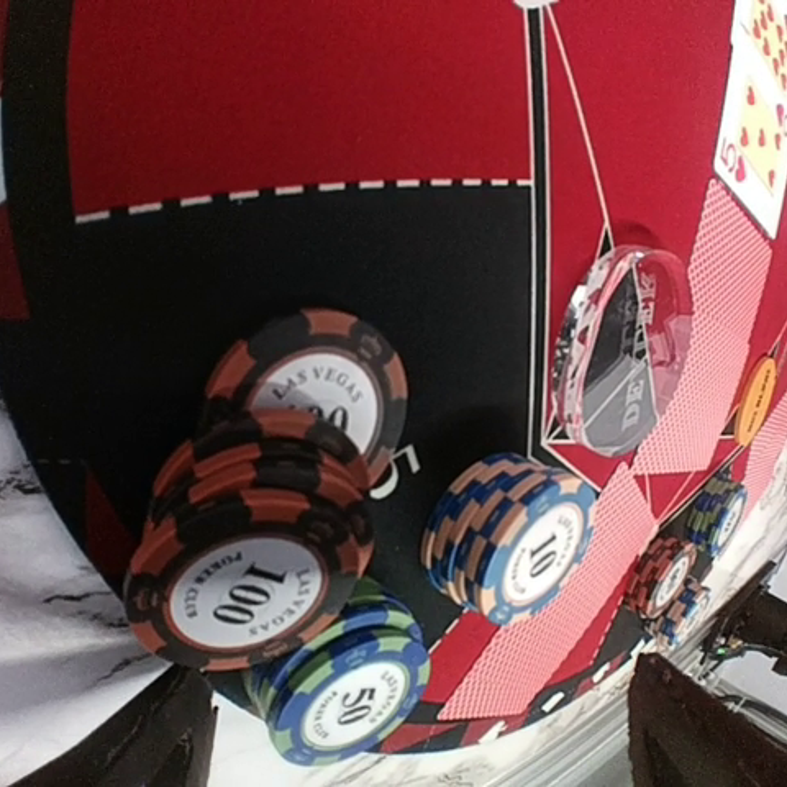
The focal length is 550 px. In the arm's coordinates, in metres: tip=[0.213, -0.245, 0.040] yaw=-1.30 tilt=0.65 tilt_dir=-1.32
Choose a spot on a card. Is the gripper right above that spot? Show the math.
Card: at (755, 140)
Going straight down, the gripper lands at: (375, 647)
Error right in the image ≈ 0.192 m
Error up in the image ≈ 0.105 m
Image right, in the arm's axes = (cos(yaw), sin(yaw)) = (cos(-1.30), sin(-1.30)) = (0.267, -0.964)
Image up, in the arm's axes = (-sin(yaw), cos(yaw)) = (0.964, 0.267)
Move = error right × image right + error up × image up = 0.192 × (0.267, -0.964) + 0.105 × (0.964, 0.267) = (0.152, -0.157) m
New position = tip + move = (0.213, -0.245) + (0.152, -0.157) = (0.365, -0.402) m
Distance to move = √(0.152² + (-0.157)²) = 0.219 m
Lined up (within 0.02 m)? 0.219 ≥ 0.02, so no
